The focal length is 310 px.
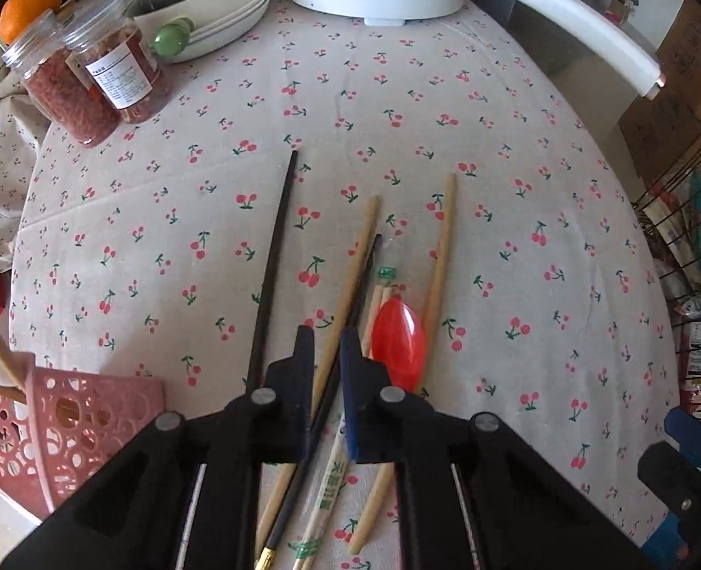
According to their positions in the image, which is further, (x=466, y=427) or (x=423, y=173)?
(x=423, y=173)

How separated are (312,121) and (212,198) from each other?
9.0 centimetres

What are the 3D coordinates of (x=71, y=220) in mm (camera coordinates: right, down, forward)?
(-238, -50, 179)

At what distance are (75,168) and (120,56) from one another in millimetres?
126

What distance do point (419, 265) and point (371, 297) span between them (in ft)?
0.107

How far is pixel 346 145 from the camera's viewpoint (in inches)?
7.57

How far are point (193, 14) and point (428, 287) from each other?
0.289 metres

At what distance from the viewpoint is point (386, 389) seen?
81 mm

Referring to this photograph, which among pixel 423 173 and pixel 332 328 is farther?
pixel 423 173

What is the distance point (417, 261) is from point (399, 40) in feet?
0.725

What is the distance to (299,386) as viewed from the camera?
3.26 inches

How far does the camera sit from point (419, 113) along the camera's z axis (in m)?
0.200

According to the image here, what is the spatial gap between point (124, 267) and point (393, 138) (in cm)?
20.8

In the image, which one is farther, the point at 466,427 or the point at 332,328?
the point at 332,328

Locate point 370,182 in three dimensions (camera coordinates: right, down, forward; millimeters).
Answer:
(13, -64, 186)

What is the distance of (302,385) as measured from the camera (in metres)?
0.083

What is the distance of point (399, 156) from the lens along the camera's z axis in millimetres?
190

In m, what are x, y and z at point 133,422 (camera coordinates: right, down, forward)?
(-0.108, 0.074, 0.118)

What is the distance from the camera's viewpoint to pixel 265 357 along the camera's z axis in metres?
0.160

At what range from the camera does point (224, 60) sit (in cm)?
21.8

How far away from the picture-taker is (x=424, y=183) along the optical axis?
185mm
